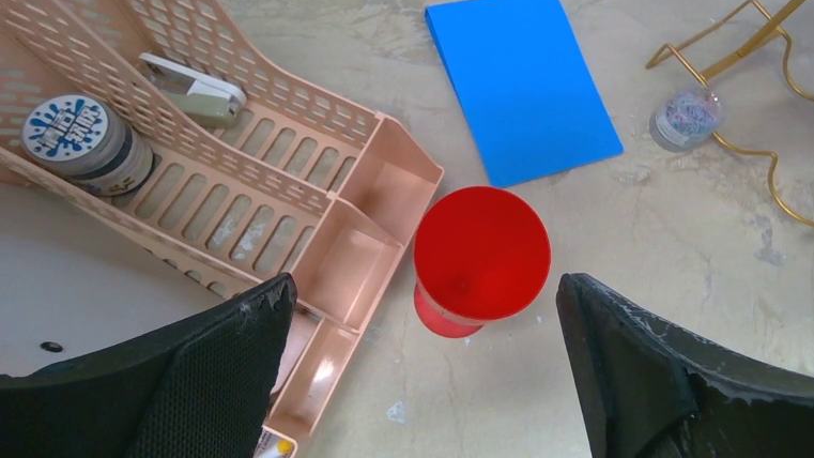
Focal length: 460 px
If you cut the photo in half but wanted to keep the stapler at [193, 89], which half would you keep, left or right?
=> Left.
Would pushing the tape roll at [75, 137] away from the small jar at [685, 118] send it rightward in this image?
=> No.
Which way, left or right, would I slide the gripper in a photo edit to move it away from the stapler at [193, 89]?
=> Right.
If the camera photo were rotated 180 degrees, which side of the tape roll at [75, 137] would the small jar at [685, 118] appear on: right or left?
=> Left.
